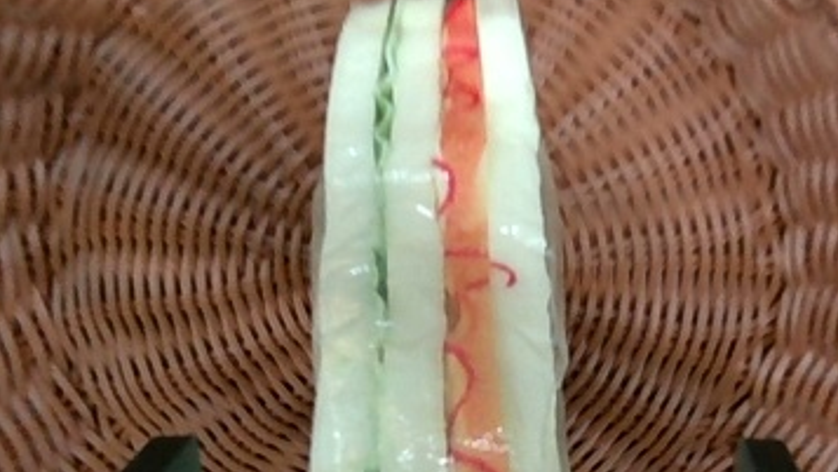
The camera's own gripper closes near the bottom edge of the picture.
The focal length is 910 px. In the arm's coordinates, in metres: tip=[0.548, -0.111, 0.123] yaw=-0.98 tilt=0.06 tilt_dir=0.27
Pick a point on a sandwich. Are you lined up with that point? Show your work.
Sandwich: pixel (435, 339)
Going straight down, the gripper lands at: (477, 448)
Offset right in the image ≈ -0.008 m
Offset up in the image ≈ 0.017 m
Image right, in the arm's axes = (cos(yaw), sin(yaw)) = (cos(-0.98), sin(-0.98)) = (0.557, -0.830)
Image up, in the arm's axes = (-sin(yaw), cos(yaw)) = (0.830, 0.557)
Move = offset right × image right + offset up × image up = -0.008 × (0.557, -0.830) + 0.017 × (0.830, 0.557) = (0.010, 0.016) m
Target = tip + move = (0.548, -0.111) + (0.010, 0.016) = (0.558, -0.095) m
Length of the move = √(0.010² + 0.016²) = 0.019 m
Lined up (within 0.02 m)? 0.019 < 0.02, so yes
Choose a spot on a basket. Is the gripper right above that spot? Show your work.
Basket: pixel (69, 127)
Going straight down, the gripper lands at: (477, 448)
Offset right in the image ≈ -0.124 m
Offset up in the image ≈ 0.053 m
Image right, in the arm's axes = (cos(yaw), sin(yaw)) = (cos(-0.98), sin(-0.98)) = (0.557, -0.830)
Image up, in the arm's axes = (-sin(yaw), cos(yaw)) = (0.830, 0.557)
Move = offset right × image right + offset up × image up = -0.124 × (0.557, -0.830) + 0.053 × (0.830, 0.557) = (-0.025, 0.132) m
Target = tip + move = (0.548, -0.111) + (-0.025, 0.132) = (0.523, 0.021) m
Length of the move = √((-0.025)² + 0.132²) = 0.134 m
Lined up (within 0.02 m)? 0.134 ≥ 0.02, so no
